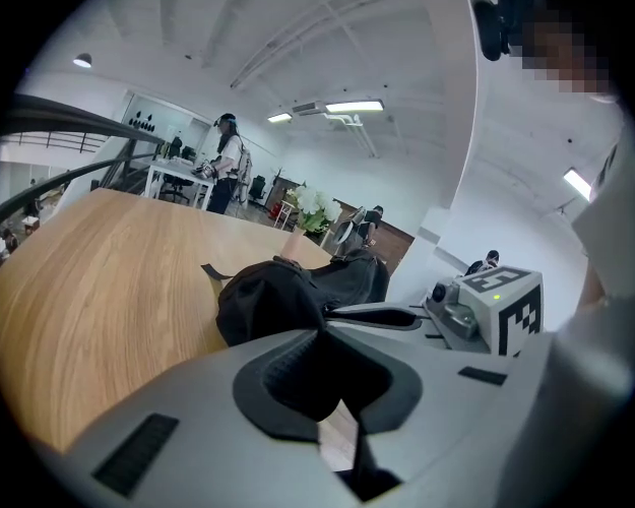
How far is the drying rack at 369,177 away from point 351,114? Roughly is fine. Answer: not found
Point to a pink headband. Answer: pink headband not visible
